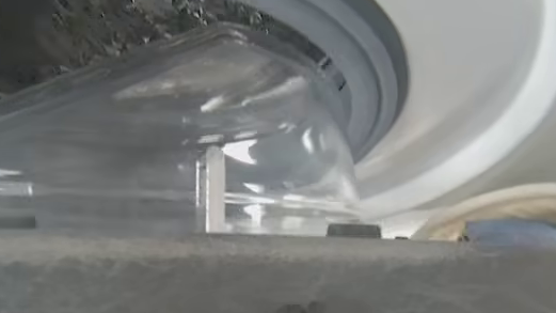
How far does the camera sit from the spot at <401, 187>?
0.444 metres.
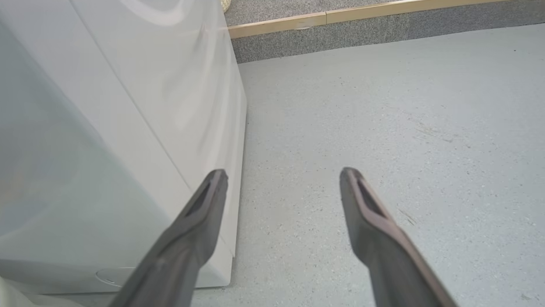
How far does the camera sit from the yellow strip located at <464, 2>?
0.764 metres.
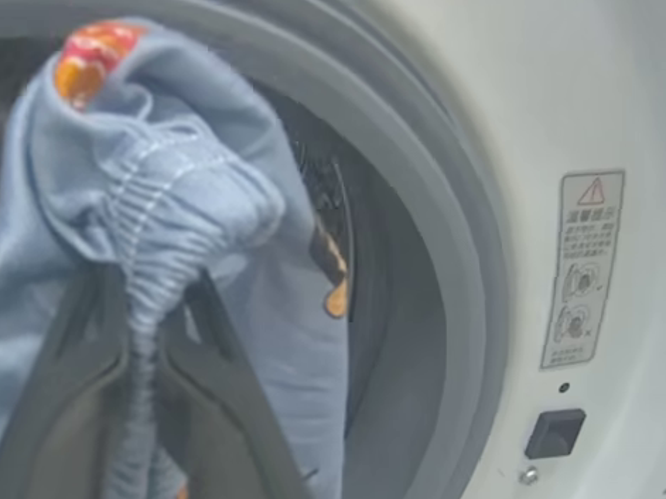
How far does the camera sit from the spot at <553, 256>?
0.279 metres.
